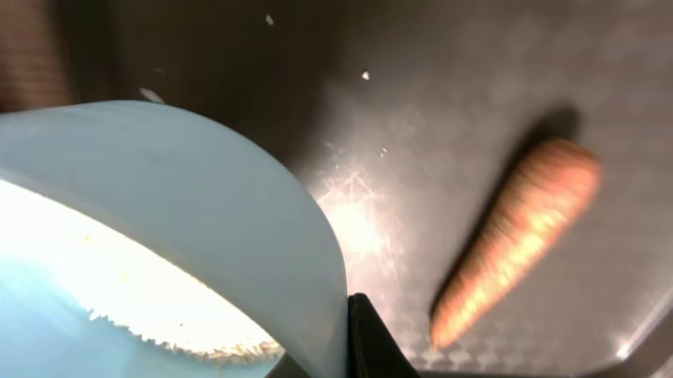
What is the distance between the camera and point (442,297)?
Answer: Maybe 18.2 centimeters.
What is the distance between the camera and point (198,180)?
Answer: Maybe 6.9 centimeters.
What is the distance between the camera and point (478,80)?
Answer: Maybe 12.9 centimeters.
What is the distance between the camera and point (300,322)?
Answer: Maybe 6.7 centimeters.
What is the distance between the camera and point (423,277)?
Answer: Maybe 18.1 centimeters.
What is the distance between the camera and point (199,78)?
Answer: Maybe 13.1 centimeters.
